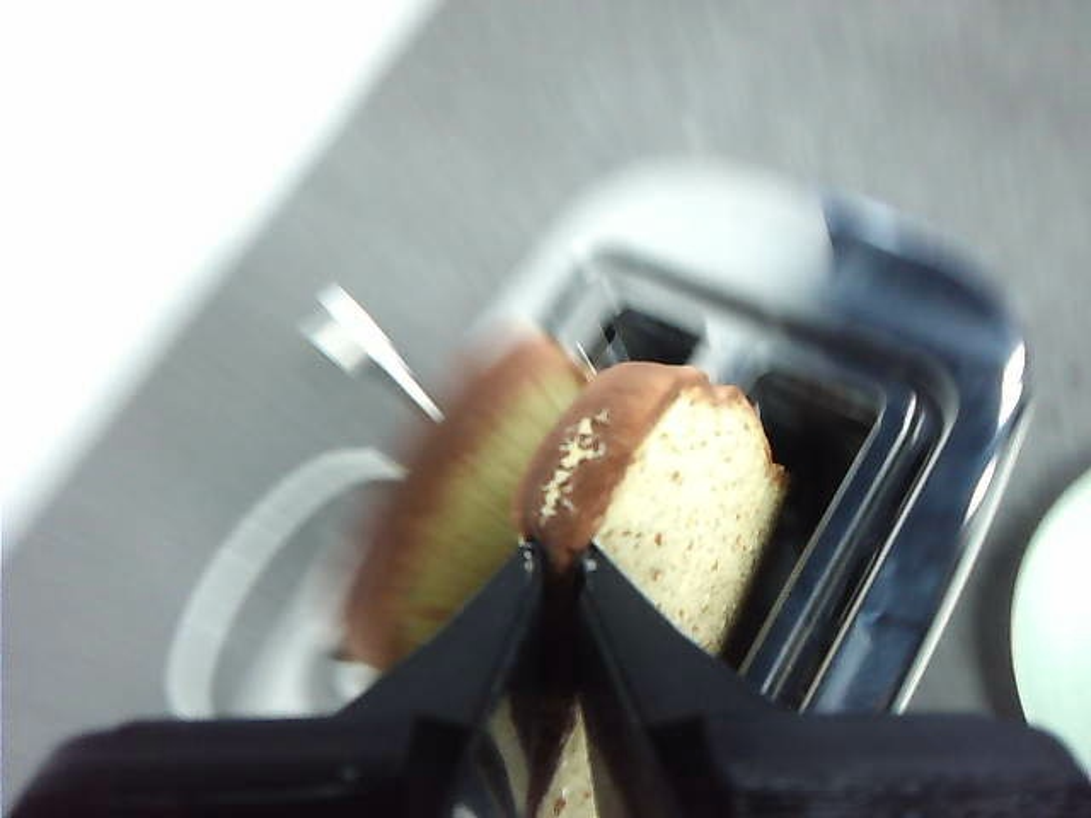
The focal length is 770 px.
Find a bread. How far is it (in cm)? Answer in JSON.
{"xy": [440, 537], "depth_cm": 21.2}
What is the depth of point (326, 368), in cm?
54.2
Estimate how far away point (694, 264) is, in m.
0.268
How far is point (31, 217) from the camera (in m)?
0.467
